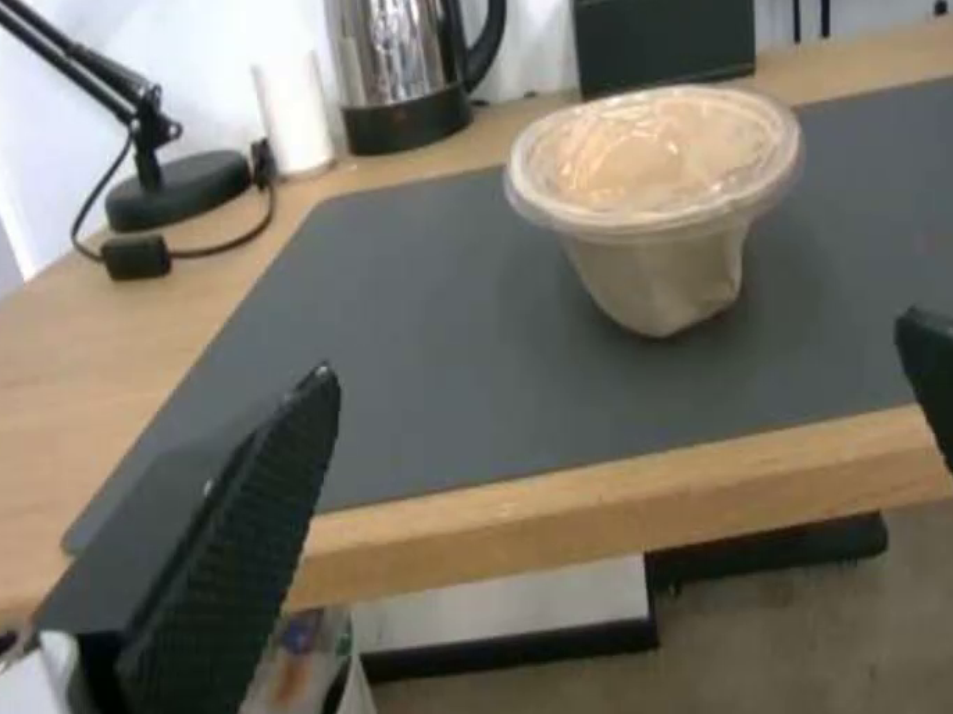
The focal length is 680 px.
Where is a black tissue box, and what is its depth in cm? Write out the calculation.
Position in the image: (675, 27)
Edge pixels: (575, 38), (753, 13)
Size in pixels = sqrt((753 - 575)**2 + (38 - 13)**2) = 180 px
True size ~ 19.6 cm
Distance = focal length * true size / size in pixels = 680 * 19.6 / 180 = 74.0 cm
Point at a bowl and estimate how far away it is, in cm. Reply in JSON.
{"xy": [652, 221], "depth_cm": 27.1}
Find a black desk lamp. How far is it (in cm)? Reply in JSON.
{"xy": [166, 193], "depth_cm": 67.3}
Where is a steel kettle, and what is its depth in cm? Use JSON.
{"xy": [406, 68], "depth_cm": 72.2}
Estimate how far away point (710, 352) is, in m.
0.321
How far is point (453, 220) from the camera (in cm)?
53.1
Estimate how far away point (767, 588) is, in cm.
133.7
